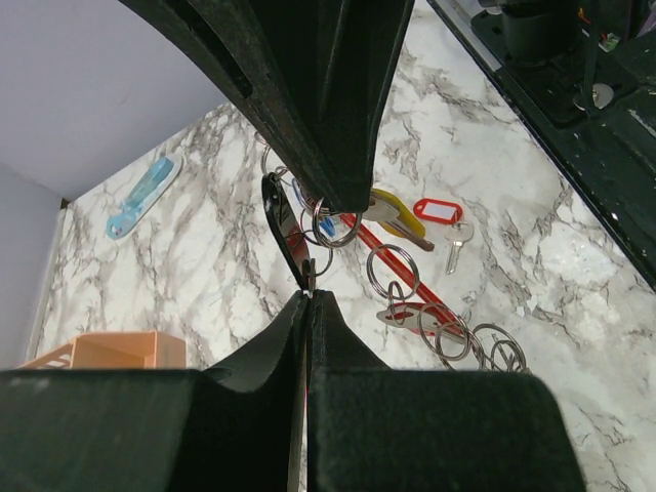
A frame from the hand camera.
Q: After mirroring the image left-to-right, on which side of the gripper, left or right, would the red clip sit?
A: Left.
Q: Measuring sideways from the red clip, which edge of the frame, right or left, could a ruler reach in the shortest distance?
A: Right.
